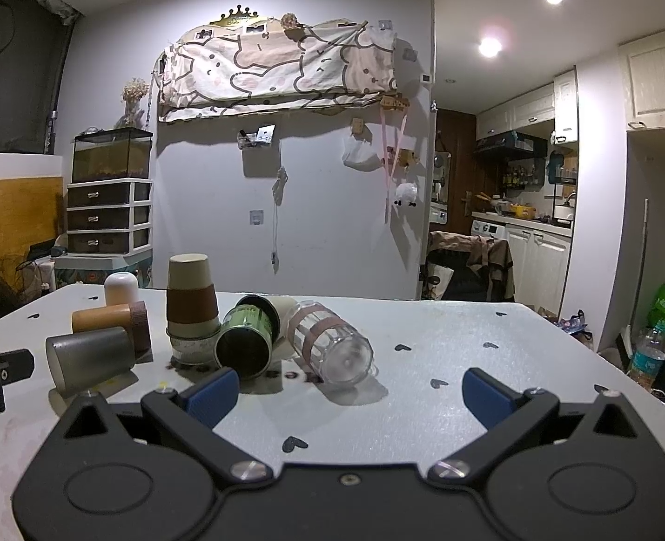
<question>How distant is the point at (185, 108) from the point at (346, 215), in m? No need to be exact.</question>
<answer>0.8 m.</answer>
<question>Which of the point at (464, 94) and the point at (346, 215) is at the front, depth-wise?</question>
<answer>The point at (346, 215).</answer>
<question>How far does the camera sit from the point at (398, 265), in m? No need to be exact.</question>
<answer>1.4 m.</answer>
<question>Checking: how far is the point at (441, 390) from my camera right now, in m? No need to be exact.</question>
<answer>0.4 m.</answer>
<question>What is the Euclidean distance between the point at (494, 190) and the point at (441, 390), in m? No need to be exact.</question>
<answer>3.5 m.</answer>
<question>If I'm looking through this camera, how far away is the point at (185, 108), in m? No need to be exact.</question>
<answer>1.2 m.</answer>
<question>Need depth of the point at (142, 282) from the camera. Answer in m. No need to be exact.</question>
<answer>1.3 m.</answer>
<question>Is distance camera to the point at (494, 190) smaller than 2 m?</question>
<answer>No.</answer>
